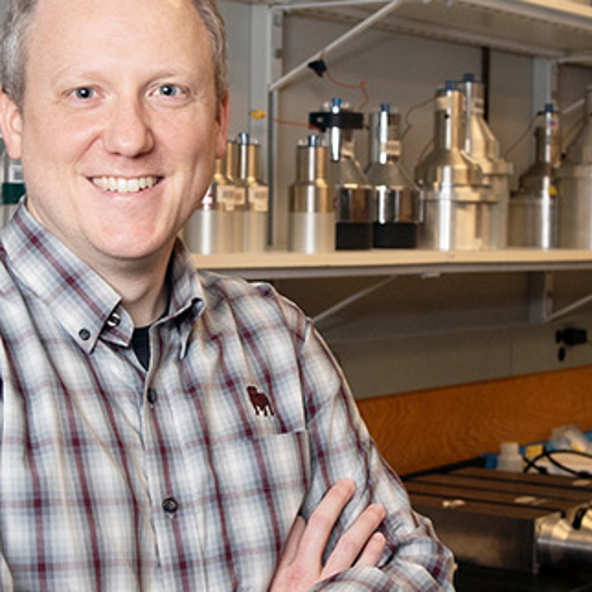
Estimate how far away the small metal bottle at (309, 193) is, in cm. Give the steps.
Edges: (312, 133), (311, 253)
Real size ~ 20.3 cm
Size in the image = sqrt((312 - 311)**2 + (253 - 133)**2) = 120 px
Focal length ~ 1490 px
Depth = focal length * real size / size in the image = 1490 * 20.3 / 120 = 252.1 cm
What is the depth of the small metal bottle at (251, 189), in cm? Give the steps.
Edges: (241, 132), (259, 252)
Real size ~ 19.3 cm
Size in the image = sqrt((259 - 241)**2 + (252 - 132)**2) = 121 px
Depth = focal length * real size / size in the image = 1490 * 19.3 / 121 = 237.7 cm
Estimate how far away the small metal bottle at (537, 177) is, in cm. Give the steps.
Edges: (545, 104), (542, 249)
Real size ~ 31.7 cm
Size in the image = sqrt((545 - 542)**2 + (249 - 104)**2) = 145 px
Depth = focal length * real size / size in the image = 1490 * 31.7 / 145 = 325.7 cm
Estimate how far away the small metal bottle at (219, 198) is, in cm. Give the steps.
Edges: (226, 153), (219, 253)
Real size ~ 15.2 cm
Size in the image = sqrt((226 - 219)**2 + (253 - 153)**2) = 100 px
Depth = focal length * real size / size in the image = 1490 * 15.2 / 100 = 226.5 cm
